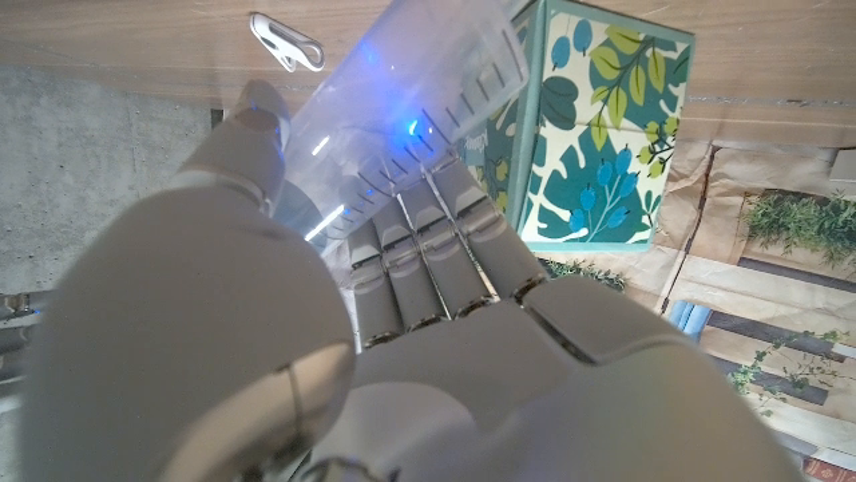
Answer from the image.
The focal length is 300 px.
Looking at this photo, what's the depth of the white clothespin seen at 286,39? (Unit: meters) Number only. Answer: 0.234
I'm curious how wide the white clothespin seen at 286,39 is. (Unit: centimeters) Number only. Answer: 2.5
